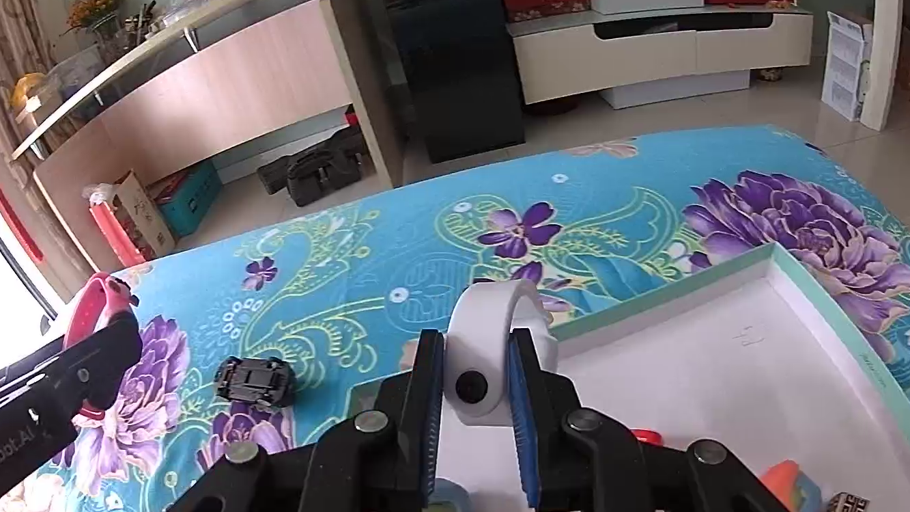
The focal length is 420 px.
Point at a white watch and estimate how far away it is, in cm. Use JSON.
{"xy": [486, 359], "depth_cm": 11.3}
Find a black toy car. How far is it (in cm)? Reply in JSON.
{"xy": [257, 380], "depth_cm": 25.0}
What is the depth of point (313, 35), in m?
1.186
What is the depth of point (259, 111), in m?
1.320
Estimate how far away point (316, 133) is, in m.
1.568
